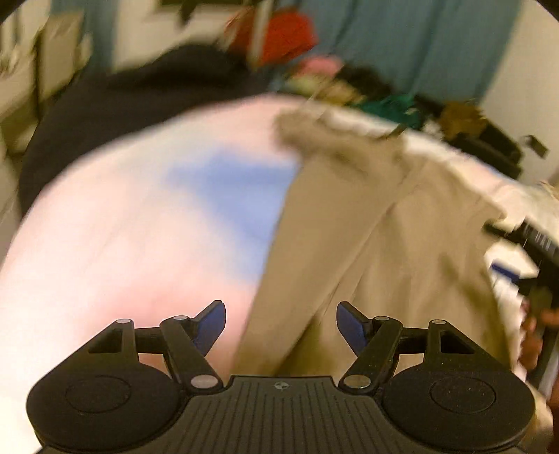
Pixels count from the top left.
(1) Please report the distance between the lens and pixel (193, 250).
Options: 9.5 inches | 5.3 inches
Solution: 9.5 inches
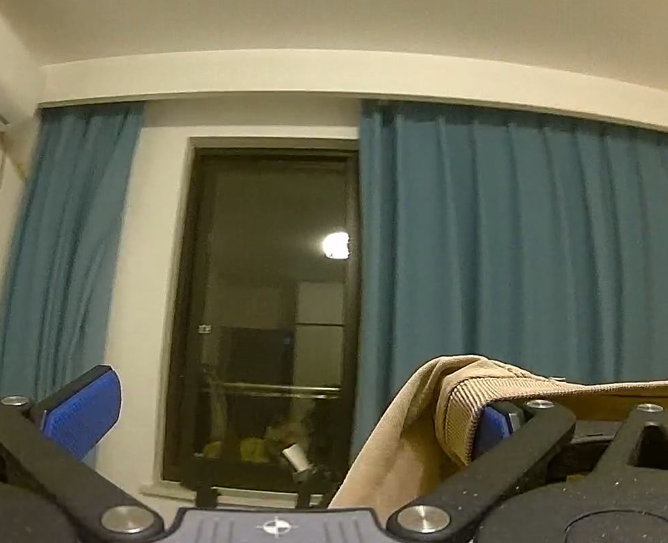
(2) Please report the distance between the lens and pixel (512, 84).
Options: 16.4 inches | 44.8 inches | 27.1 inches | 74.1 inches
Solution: 74.1 inches
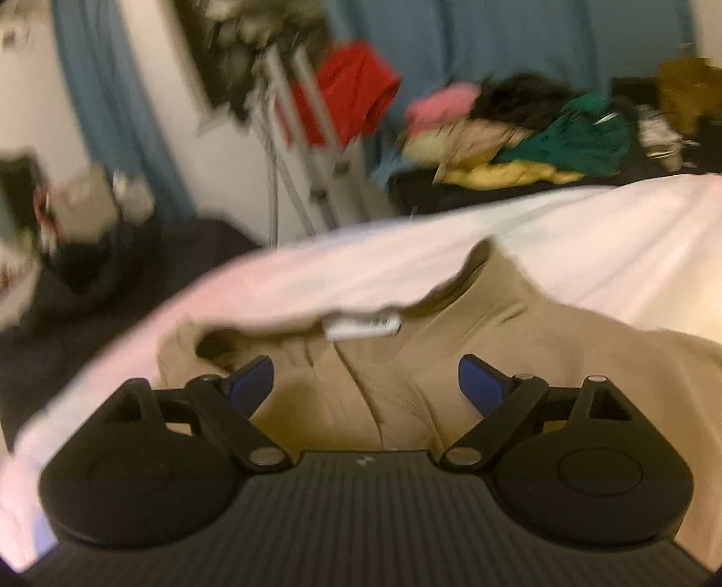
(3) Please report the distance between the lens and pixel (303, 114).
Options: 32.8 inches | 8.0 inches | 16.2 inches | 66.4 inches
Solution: 32.8 inches
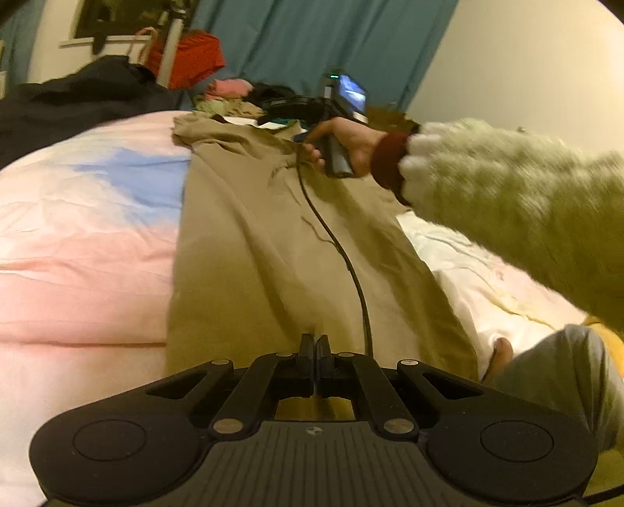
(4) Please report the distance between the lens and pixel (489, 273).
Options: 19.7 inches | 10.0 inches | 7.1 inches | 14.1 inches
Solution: 19.7 inches
